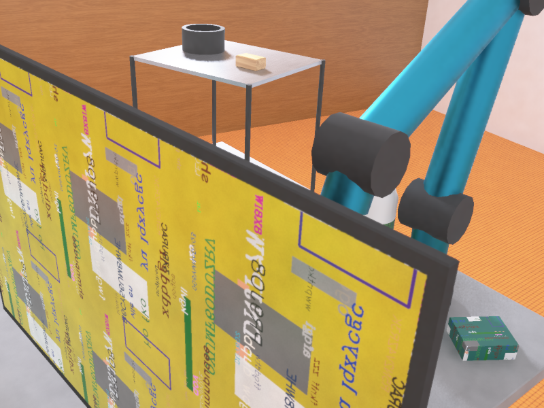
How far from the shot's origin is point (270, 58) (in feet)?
4.141

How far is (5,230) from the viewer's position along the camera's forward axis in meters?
0.686

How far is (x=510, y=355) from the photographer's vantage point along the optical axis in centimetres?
92.0

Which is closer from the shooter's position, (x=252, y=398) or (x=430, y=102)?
(x=252, y=398)

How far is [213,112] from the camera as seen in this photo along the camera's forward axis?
4.925ft

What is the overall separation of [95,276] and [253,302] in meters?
0.225

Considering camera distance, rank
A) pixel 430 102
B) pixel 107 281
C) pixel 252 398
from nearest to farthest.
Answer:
pixel 252 398 → pixel 107 281 → pixel 430 102

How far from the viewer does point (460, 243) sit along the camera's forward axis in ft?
8.769

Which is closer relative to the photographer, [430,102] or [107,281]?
[107,281]

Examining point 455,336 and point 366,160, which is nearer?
point 366,160

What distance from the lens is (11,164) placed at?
1.974 ft

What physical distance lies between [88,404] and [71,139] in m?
0.325

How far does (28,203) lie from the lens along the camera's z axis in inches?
23.48

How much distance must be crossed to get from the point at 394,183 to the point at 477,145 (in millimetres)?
266

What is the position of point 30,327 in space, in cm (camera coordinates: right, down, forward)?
(-30.0, 15.3, 72.8)

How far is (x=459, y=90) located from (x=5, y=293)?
721mm

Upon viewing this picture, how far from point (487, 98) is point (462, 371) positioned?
1.376 ft

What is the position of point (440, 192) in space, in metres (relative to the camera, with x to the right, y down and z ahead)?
(0.270, -0.019, 0.938)

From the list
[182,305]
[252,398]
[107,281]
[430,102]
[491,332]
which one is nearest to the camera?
[252,398]

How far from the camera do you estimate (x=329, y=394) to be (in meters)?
0.322

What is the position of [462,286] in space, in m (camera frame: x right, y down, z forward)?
(0.357, 0.155, 1.099)

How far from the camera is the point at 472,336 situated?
924mm

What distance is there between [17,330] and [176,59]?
0.610 metres
